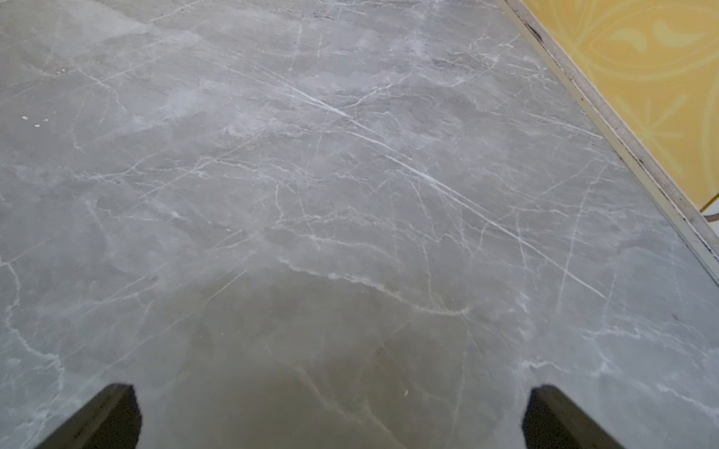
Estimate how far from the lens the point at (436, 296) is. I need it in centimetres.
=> Maybe 19.6 cm.
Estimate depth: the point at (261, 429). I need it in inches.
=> Roughly 6.2 in from the viewpoint.
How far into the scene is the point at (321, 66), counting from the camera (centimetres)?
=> It's roughly 25.9 cm from the lens.
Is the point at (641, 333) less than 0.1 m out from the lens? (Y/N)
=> N
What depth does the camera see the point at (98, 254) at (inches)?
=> It's 6.9 in away.
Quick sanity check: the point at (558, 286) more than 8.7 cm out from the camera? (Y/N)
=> Y
